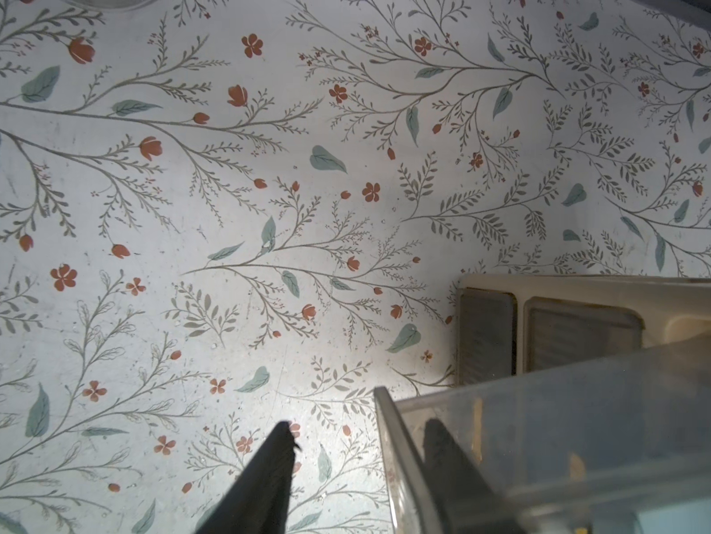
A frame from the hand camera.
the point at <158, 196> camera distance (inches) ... 8.8
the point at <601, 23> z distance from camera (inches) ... 12.2
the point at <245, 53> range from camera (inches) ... 9.2
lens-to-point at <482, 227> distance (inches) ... 11.2
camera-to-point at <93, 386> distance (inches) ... 8.5
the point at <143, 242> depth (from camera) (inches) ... 8.7
